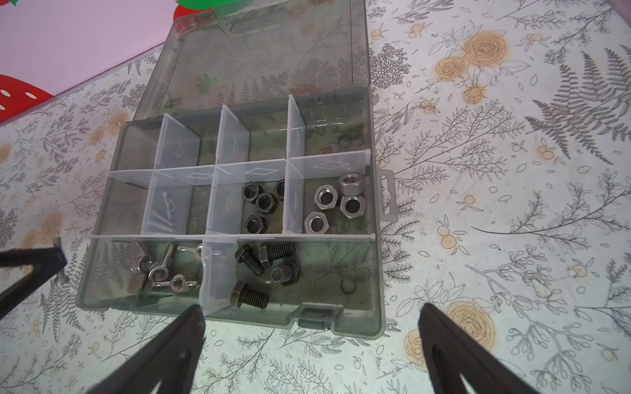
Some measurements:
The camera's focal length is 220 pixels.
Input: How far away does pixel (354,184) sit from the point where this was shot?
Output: 8.3 in
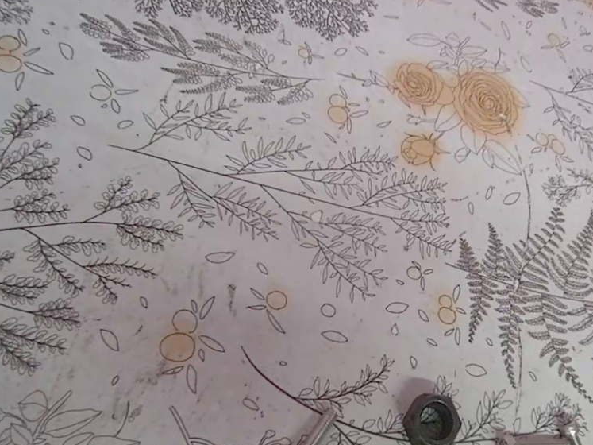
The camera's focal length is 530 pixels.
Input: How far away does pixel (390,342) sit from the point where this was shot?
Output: 9.1 in
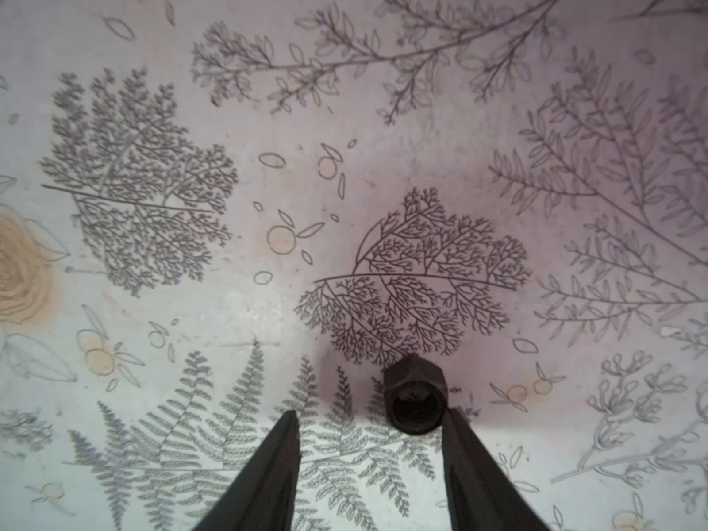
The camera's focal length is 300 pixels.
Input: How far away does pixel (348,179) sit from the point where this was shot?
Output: 3.6 in
